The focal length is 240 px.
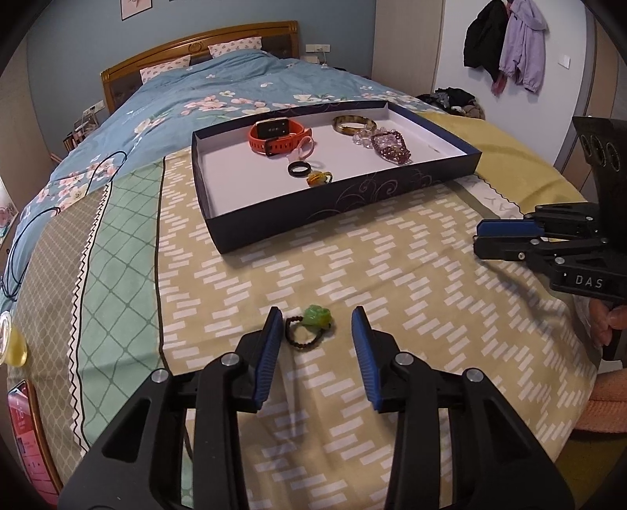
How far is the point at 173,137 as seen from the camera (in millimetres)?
414

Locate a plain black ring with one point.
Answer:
(299, 169)

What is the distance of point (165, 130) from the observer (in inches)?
17.40

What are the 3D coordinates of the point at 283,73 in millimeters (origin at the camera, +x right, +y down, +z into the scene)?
(-182, -994, 1059)

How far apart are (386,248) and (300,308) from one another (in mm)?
74

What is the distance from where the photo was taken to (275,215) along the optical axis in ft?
0.509

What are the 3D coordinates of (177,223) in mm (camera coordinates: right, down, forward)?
(-117, -24, 179)

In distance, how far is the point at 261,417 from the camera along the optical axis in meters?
0.094

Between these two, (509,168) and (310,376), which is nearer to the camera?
(310,376)

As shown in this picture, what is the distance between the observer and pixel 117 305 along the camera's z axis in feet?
0.411

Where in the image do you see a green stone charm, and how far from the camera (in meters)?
[311, 327], 0.125 meters

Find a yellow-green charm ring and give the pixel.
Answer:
[319,177]

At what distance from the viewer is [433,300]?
13.6cm

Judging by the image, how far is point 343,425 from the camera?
92 mm

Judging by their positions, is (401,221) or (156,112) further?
(156,112)

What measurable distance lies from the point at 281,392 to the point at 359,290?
7.3cm

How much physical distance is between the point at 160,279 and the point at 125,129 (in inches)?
36.46

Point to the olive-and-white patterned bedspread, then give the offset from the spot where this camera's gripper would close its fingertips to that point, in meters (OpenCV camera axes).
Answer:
[411,282], offset (0.061, -0.016, 0.015)

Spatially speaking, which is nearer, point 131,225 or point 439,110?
point 131,225

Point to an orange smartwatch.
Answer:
(276, 135)

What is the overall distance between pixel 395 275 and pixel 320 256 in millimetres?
50

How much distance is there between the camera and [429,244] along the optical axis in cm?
16.6
